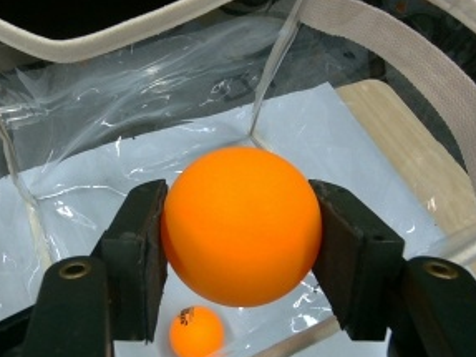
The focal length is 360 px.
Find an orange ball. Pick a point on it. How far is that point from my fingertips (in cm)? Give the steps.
Where the fingertips would meet: at (235, 208), depth ≈ 11.2 cm
Orange ball: at (196, 334), depth ≈ 25.3 cm
Ahead = object depth − fingertip depth = 25.3 − 11.2 = 14.1 cm
Right of the fingertips ≈ -1.6 cm
Down from the fingertips ≈ 9.7 cm
Total distance = √(ahead² + right² + down²) = √(14.1² + (-1.6)² + 9.7²) = 17.2 cm
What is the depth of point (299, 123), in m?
0.402
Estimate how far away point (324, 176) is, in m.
0.372
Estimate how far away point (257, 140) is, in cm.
38.2
